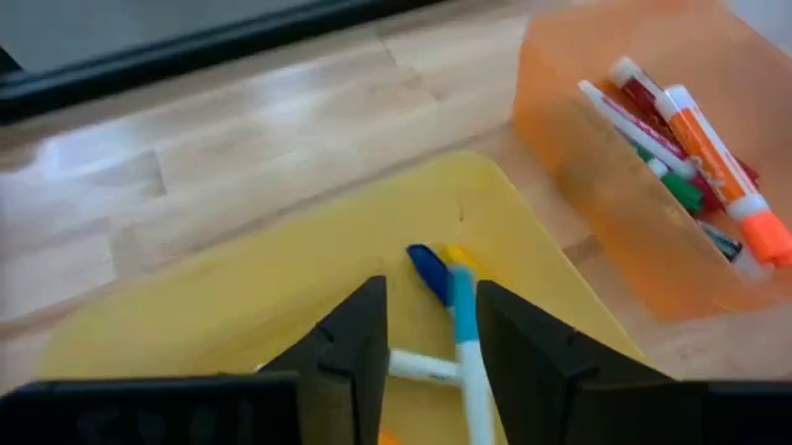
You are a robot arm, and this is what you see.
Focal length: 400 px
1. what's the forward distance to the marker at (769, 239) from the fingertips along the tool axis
93 millimetres along the approach axis.
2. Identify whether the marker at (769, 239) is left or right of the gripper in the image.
Confirmed: right.
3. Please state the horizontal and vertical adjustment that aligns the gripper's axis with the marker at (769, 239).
Move 179 millimetres to the right and 20 millimetres down.
